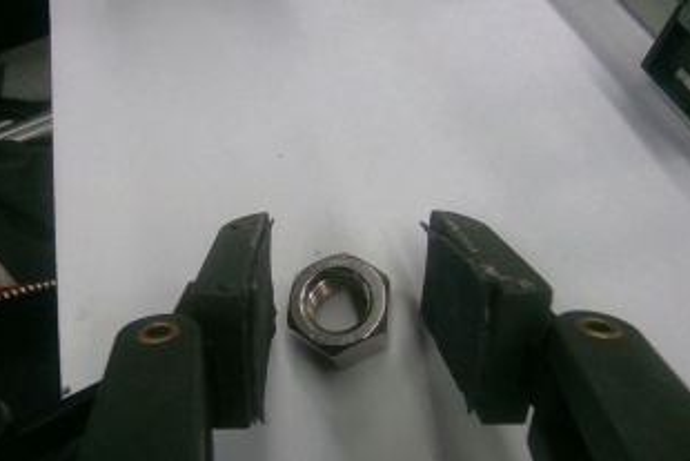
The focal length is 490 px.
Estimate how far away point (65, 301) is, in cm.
12.8
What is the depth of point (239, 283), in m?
0.077
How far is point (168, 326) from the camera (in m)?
0.072
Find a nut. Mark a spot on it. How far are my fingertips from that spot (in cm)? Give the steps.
Where the fingertips would meet: pixel (353, 295), depth ≈ 11.2 cm
Nut: pixel (341, 272), depth ≈ 10.5 cm
Forward = object depth - fingertip depth = 10.5 - 11.2 = -0.7 cm
Right of the fingertips ≈ -0.3 cm
Down from the fingertips ≈ -0.5 cm
Distance = sqrt(forward^2 + right^2 + down^2) = sqrt((-0.7)^2 + (-0.3)^2 + (-0.5)^2) = 0.9 cm
